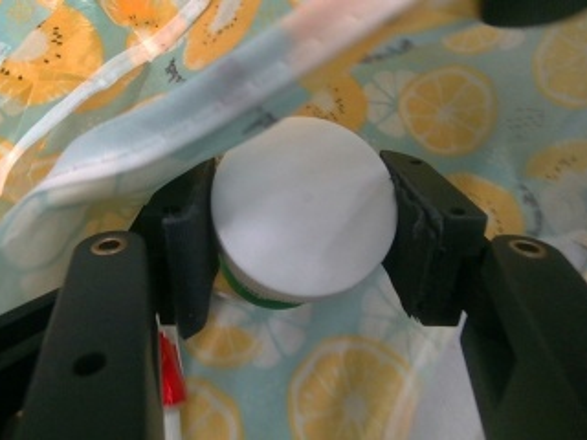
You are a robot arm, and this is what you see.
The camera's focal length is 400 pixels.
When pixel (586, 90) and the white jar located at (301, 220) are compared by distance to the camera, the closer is the white jar located at (301, 220).
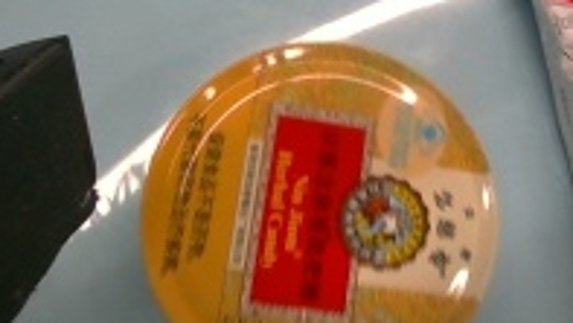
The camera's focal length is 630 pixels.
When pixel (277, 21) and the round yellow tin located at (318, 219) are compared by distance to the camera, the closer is the round yellow tin located at (318, 219).
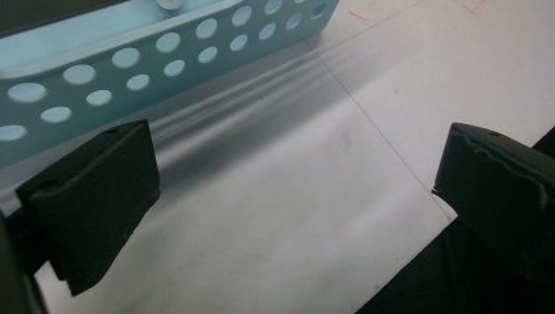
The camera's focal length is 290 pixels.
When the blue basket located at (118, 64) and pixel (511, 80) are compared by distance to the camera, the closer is the blue basket located at (118, 64).
